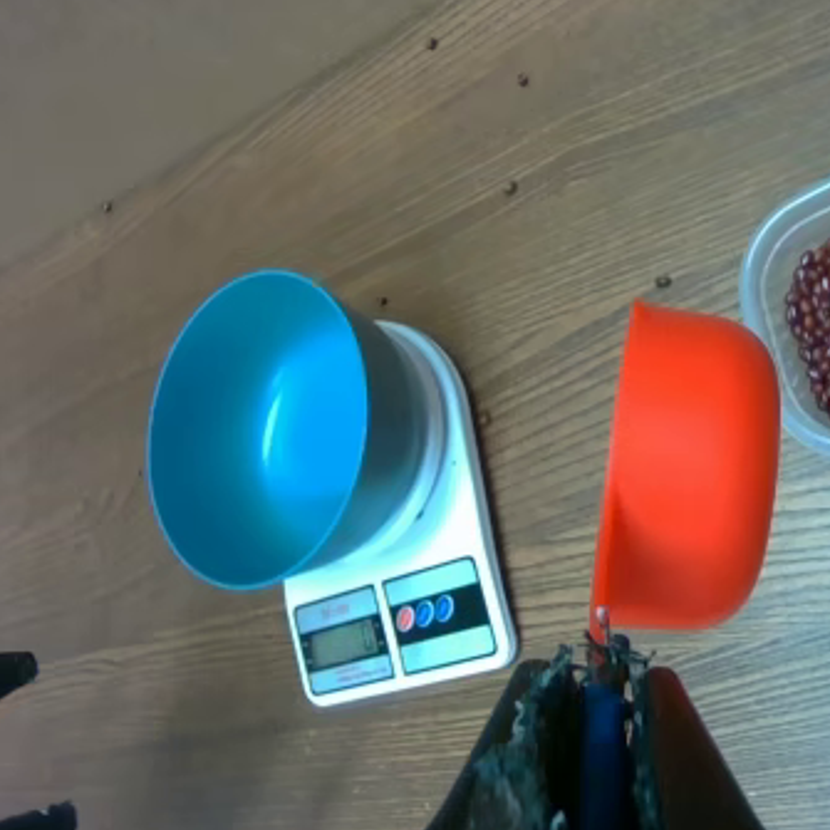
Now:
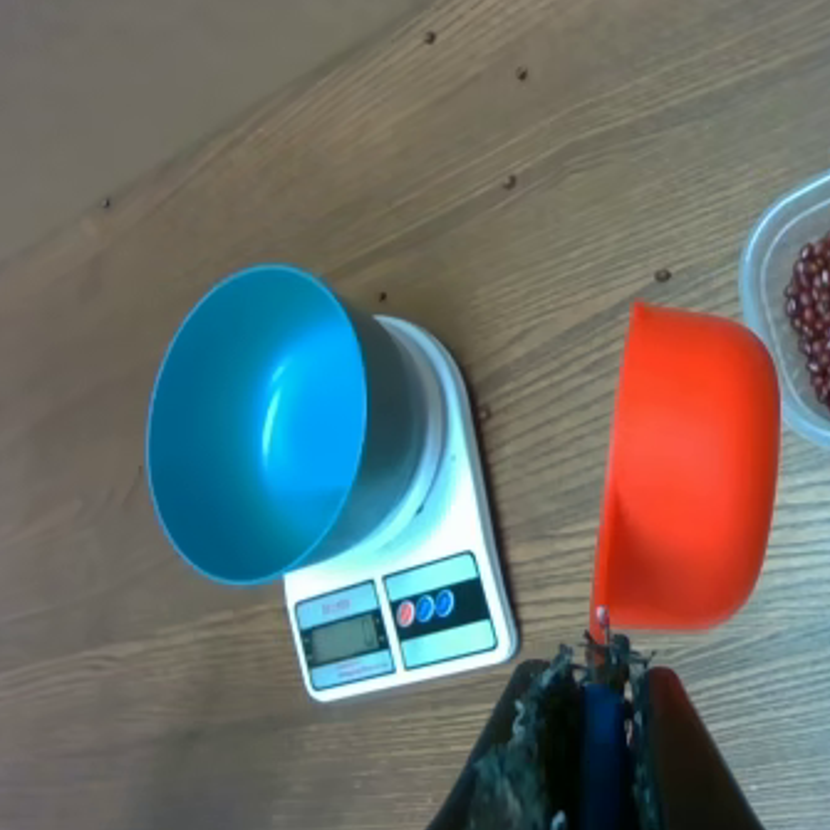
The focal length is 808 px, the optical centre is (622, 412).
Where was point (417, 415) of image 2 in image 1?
[417, 419]
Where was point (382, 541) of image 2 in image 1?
[382, 546]
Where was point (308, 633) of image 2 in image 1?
[307, 637]
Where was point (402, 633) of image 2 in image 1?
[401, 637]
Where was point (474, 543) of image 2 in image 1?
[474, 548]
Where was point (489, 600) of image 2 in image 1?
[489, 605]
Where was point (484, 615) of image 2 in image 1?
[483, 620]
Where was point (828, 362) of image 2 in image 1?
[828, 370]
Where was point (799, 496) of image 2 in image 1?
[798, 503]
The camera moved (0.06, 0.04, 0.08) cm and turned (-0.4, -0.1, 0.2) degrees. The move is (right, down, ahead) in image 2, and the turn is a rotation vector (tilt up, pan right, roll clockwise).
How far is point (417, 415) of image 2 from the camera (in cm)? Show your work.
In image 1: (417, 419)
Lens distortion: small
Without the rotation = (417, 419) rotated by (0.4, 0.1, -0.2) degrees = (419, 414)
Parallax in x = 419 - 417 = 2 px, too small to triangulate
Depth by eye ≈ 42.9 cm
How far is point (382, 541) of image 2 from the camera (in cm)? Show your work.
In image 1: (382, 546)
Lens distortion: small
Without the rotation = (382, 546) rotated by (0.4, 0.1, -0.2) degrees = (384, 541)
Parallax in x = 384 - 382 = 2 px, too small to triangulate
Depth by eye ≈ 44.7 cm
